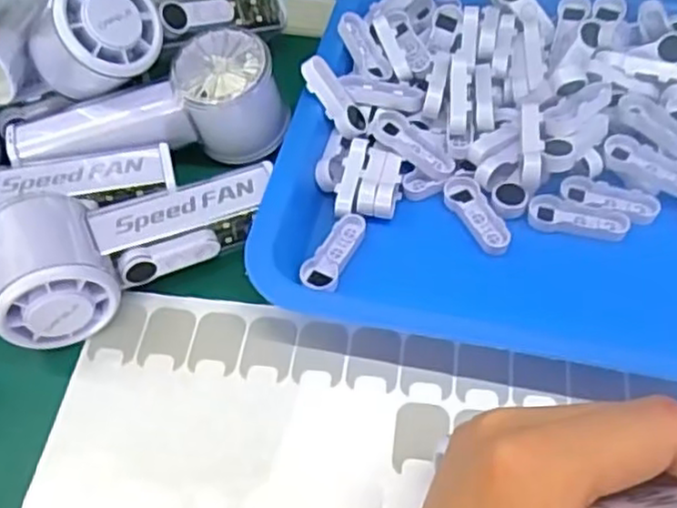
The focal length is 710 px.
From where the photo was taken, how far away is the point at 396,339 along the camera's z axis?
0.351m

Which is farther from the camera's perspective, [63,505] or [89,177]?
[89,177]

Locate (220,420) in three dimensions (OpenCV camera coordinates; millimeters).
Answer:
(-56, 78, 335)

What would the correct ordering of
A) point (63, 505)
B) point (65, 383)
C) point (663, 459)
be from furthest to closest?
point (65, 383)
point (63, 505)
point (663, 459)

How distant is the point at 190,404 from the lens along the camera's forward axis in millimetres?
340

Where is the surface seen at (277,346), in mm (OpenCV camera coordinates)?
(-31, 46, 354)

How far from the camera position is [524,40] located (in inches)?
16.45

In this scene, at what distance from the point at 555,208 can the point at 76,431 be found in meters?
0.266

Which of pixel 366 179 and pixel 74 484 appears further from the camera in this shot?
pixel 366 179

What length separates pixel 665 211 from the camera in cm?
37.9

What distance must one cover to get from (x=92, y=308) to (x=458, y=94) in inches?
8.71

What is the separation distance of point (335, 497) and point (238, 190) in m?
0.160

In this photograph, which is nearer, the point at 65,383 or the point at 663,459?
the point at 663,459

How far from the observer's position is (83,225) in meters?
0.354

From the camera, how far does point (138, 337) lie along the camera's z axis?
362 millimetres

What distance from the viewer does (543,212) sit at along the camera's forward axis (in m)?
0.381

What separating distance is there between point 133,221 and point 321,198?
102 mm

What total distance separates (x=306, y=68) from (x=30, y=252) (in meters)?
0.174

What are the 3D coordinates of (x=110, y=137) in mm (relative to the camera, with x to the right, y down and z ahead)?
(-128, -65, 398)

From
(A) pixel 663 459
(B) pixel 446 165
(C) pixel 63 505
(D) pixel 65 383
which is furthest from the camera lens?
(B) pixel 446 165

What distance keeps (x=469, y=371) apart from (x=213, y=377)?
12.4cm

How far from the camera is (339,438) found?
32.5 centimetres

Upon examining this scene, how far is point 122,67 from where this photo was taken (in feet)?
1.231
